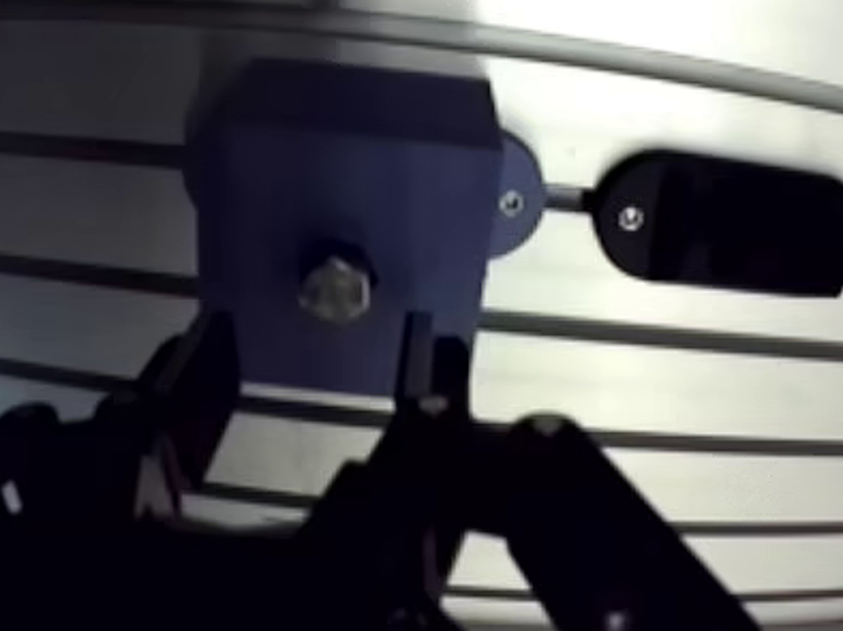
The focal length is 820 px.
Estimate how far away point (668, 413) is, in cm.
31.5
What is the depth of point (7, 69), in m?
0.247
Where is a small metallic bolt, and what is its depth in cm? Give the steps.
Location: (334, 296)
Edges: (306, 275), (369, 307)
Span in the image = sqrt((369 - 306)^2 + (307 - 275)^2) = 71 px
True span: about 1.7 cm
Depth = focal length * true span / span in the image = 820 * 1.7 / 71 = 19.6 cm
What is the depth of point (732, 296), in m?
0.292
